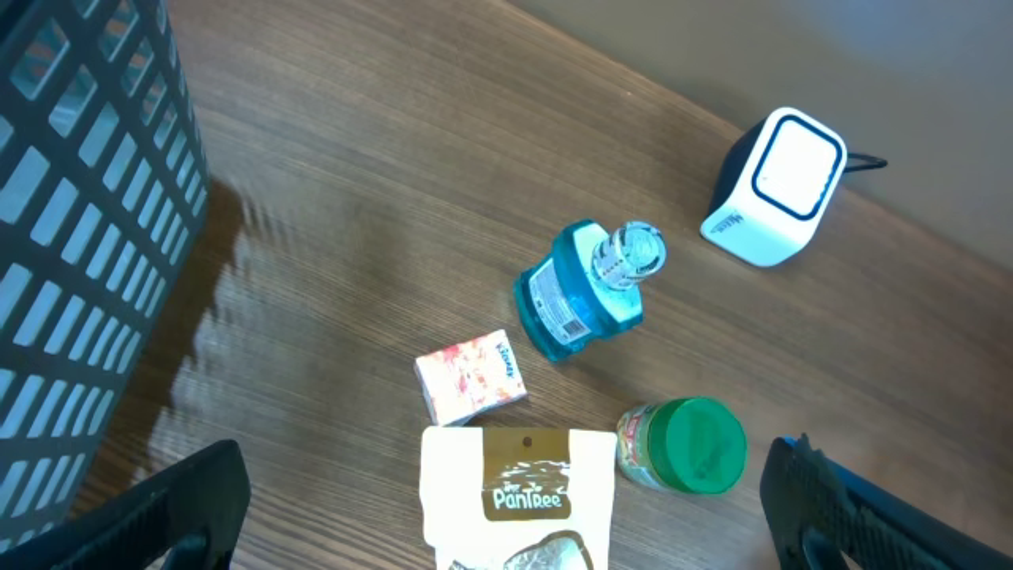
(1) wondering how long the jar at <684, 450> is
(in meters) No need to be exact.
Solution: 0.09 meters
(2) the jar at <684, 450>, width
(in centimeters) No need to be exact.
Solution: 6 centimeters
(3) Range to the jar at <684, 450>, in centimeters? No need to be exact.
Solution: 35 centimeters
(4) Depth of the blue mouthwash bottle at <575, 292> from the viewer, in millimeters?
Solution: 322 millimeters
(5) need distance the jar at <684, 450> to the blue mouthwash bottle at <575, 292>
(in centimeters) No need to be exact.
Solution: 14 centimeters
